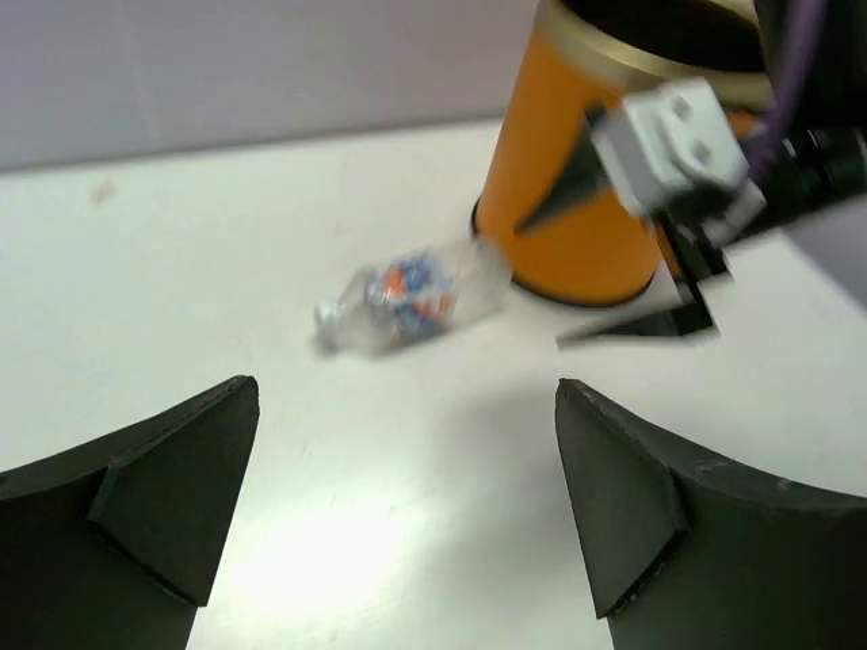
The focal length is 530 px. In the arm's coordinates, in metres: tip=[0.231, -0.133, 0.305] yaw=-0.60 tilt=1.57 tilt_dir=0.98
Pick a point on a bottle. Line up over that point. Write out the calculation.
Bottle: at (407, 291)
Spot straight below the gripper: (345, 612)
Gap right in the picture ≈ 0.027 m
Gap up in the picture ≈ 0.253 m
Picture right, in the arm's axes = (cos(yaw), sin(yaw)) = (cos(-0.60), sin(-0.60)) = (0.825, -0.565)
Picture up, in the arm's axes = (-sin(yaw), cos(yaw)) = (0.565, 0.825)
Move = gap right * picture right + gap up * picture up = 0.027 * (0.825, -0.565) + 0.253 * (0.565, 0.825) = (0.165, 0.193) m
Goal = tip + move = (0.231, -0.133) + (0.165, 0.193) = (0.396, 0.060) m
Length of the move = sqrt(0.165^2 + 0.193^2) = 0.254 m
Lined up already (within 0.02 m)? 0.254 >= 0.02, so no
